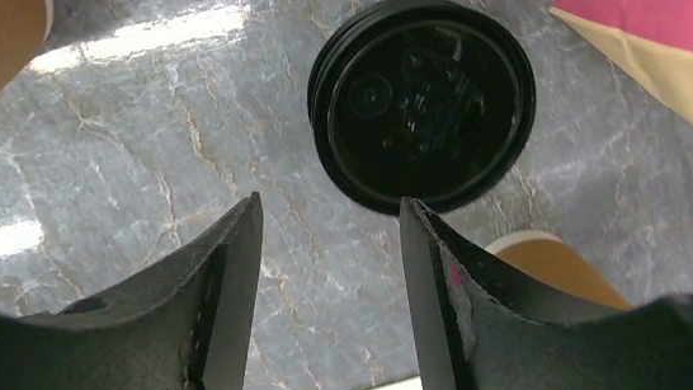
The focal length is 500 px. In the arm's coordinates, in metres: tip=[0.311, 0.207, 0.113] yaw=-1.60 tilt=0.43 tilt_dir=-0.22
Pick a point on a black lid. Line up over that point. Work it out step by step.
Black lid: at (422, 92)
Where the gripper would land: (319, 138)
Gap right in the image ≈ 0.044 m
Gap up in the image ≈ 0.012 m
Image right, in the arm's axes = (cos(yaw), sin(yaw)) = (cos(-1.60), sin(-1.60)) = (-0.029, -1.000)
Image up, in the arm's axes = (-sin(yaw), cos(yaw)) = (1.000, -0.029)
Move = gap right × image right + gap up × image up = 0.044 × (-0.029, -1.000) + 0.012 × (1.000, -0.029) = (0.011, -0.044) m
New position = tip + move = (0.311, 0.207) + (0.011, -0.044) = (0.322, 0.163) m
Length of the move = √(0.011² + (-0.044)²) = 0.045 m
Lined up already (within 0.02 m)? 0.045 ≥ 0.02, so no
